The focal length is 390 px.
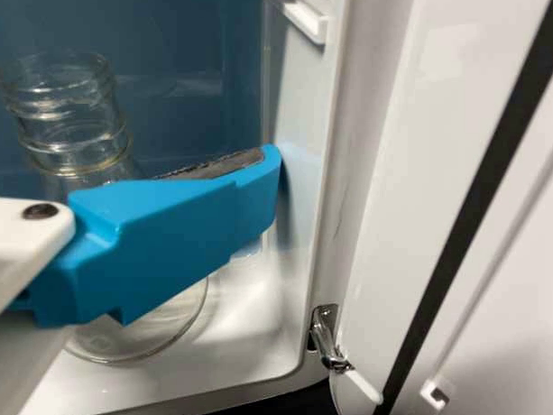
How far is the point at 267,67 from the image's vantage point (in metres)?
0.176

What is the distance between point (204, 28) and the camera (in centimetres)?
27.9

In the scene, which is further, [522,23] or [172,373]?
[172,373]

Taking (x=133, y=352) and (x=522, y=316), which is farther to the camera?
(x=133, y=352)

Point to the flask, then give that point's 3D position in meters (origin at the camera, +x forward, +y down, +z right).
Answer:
(67, 105), at (0.130, -0.034, -0.069)

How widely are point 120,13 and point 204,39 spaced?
5.6cm

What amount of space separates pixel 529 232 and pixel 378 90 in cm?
5.1

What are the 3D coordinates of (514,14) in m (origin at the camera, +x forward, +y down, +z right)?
(0.075, -0.037, 0.045)

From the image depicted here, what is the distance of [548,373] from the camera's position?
0.101 metres

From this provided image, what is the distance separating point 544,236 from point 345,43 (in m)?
0.066

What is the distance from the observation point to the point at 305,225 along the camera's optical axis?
0.507 ft

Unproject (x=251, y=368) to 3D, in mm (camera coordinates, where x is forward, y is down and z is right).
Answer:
(203, 83, -13)

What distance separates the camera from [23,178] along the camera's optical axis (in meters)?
0.311

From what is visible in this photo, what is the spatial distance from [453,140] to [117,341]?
18.9cm

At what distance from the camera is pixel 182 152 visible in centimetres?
33.7

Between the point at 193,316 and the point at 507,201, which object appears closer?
the point at 507,201

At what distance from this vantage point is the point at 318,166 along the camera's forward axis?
0.430ft

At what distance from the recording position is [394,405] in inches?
5.97
